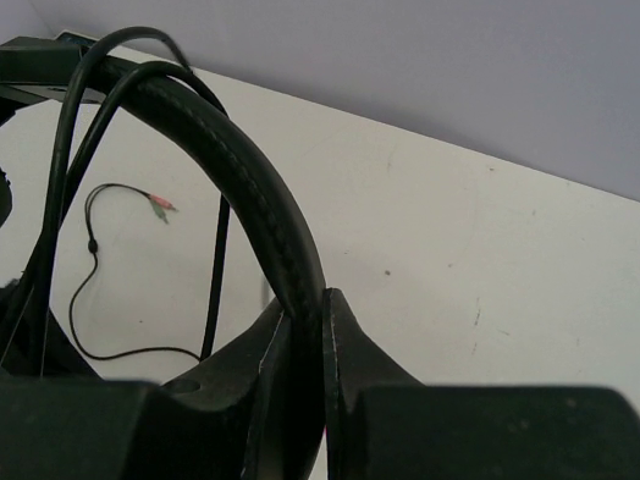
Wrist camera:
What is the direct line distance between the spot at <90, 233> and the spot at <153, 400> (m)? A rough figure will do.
Approximately 0.66 meters.
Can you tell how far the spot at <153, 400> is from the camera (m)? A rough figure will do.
The depth is 0.04 meters.
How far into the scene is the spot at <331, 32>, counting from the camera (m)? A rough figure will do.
Approximately 0.61 meters.
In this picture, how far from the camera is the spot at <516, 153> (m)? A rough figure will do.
I'd estimate 0.62 meters.
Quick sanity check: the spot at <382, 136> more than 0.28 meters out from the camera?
yes
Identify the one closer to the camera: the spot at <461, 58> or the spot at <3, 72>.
Looks like the spot at <3, 72>.
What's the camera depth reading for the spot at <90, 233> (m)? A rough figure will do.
I'd estimate 0.63 meters.
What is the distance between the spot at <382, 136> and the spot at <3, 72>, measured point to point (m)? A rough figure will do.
About 0.58 meters.
